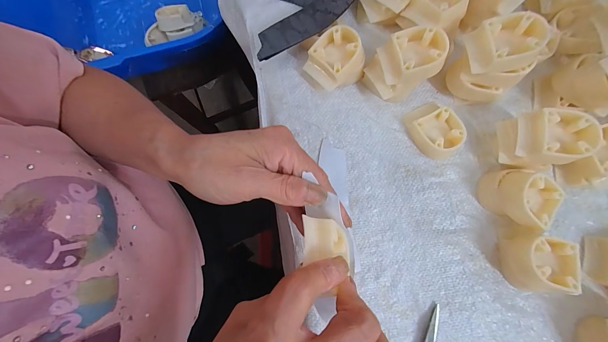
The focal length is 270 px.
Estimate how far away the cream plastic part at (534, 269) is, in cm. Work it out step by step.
Opposite edges: (499, 265), (580, 265)
Actual span ≈ 7.9 cm
Apparent span = 580 - 499 = 81 px
Depth = focal length * actual span / apparent span = 270 * 7.9 / 81 = 26.3 cm
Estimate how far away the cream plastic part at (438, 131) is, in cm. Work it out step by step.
Opposite edges: (418, 107), (452, 154)
Actual span ≈ 6.4 cm
Apparent span = sqrt((452 - 418)^2 + (154 - 107)^2) = 58 px
Depth = focal length * actual span / apparent span = 270 * 6.4 / 58 = 29.8 cm
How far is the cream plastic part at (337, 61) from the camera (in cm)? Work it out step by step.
Opposite edges: (356, 31), (313, 78)
Actual span ≈ 7.1 cm
Apparent span = sqrt((356 - 313)^2 + (78 - 31)^2) = 64 px
Depth = focal length * actual span / apparent span = 270 * 7.1 / 64 = 30.0 cm
